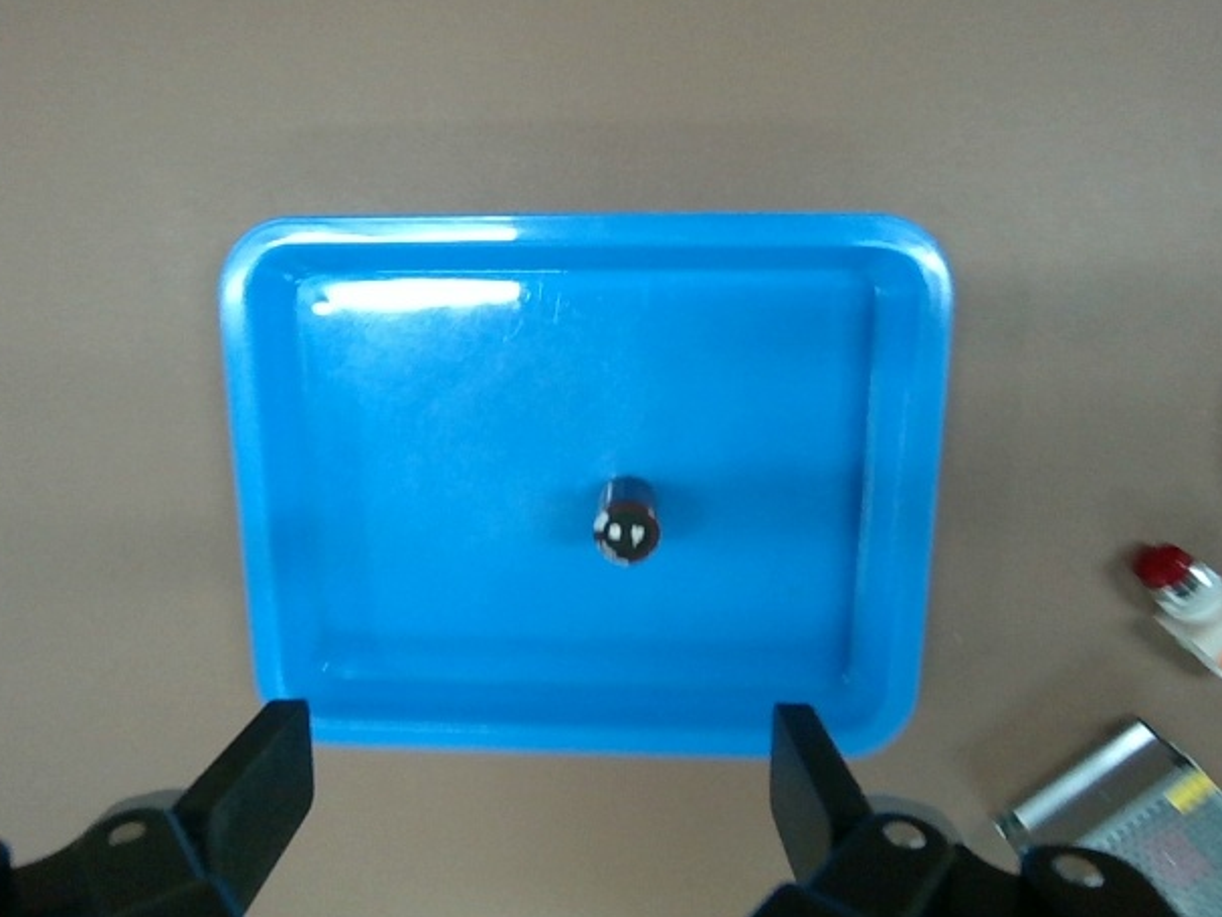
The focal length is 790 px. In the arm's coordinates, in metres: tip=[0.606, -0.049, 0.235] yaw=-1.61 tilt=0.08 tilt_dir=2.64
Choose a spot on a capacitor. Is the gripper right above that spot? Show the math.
Capacitor: at (625, 522)
Going straight down, the gripper lands at: (587, 496)
Offset right in the image ≈ 0.019 m
Offset up in the image ≈ -0.001 m
Image right, in the arm's axes = (cos(yaw), sin(yaw)) = (cos(-1.61), sin(-1.61)) = (-0.039, -0.999)
Image up, in the arm's axes = (-sin(yaw), cos(yaw)) = (0.999, -0.039)
Move = offset right × image right + offset up × image up = 0.019 × (-0.039, -0.999) + (-0.001) × (0.999, -0.039) = (-0.002, -0.019) m
New position = tip + move = (0.606, -0.049) + (-0.002, -0.019) = (0.604, -0.068) m
Length of the move = √((-0.002)² + (-0.019)²) = 0.019 m
Lined up (within 0.02 m)? 0.019 < 0.02, so yes
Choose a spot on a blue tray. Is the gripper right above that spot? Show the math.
Blue tray: at (263, 465)
Going straight down, the gripper lands at: (587, 496)
Offset right in the image ≈ -0.155 m
Offset up in the image ≈ 0.024 m
Image right, in the arm's axes = (cos(yaw), sin(yaw)) = (cos(-1.61), sin(-1.61)) = (-0.039, -0.999)
Image up, in the arm's axes = (-sin(yaw), cos(yaw)) = (0.999, -0.039)
Move = offset right × image right + offset up × image up = -0.155 × (-0.039, -0.999) + 0.024 × (0.999, -0.039) = (0.030, 0.154) m
New position = tip + move = (0.606, -0.049) + (0.030, 0.154) = (0.636, 0.105) m
Length of the move = √(0.030² + 0.154²) = 0.157 m
Lined up (within 0.02 m)? 0.157 ≥ 0.02, so no
